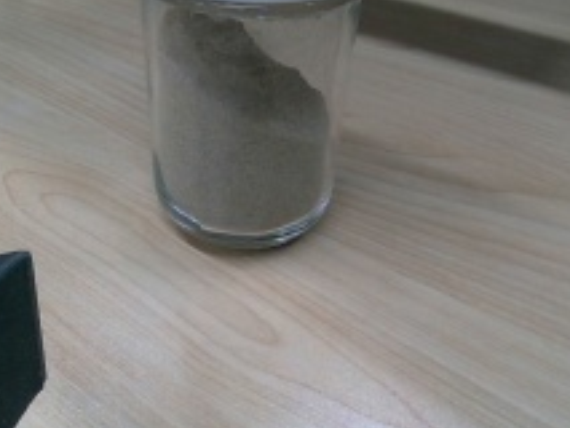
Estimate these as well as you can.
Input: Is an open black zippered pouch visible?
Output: No.
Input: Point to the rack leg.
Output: Not visible.
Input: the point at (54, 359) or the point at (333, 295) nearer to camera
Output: point at (54, 359)
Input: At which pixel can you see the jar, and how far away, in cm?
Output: (250, 97), 14.4 cm
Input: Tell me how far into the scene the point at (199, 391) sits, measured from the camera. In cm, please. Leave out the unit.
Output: 13.7
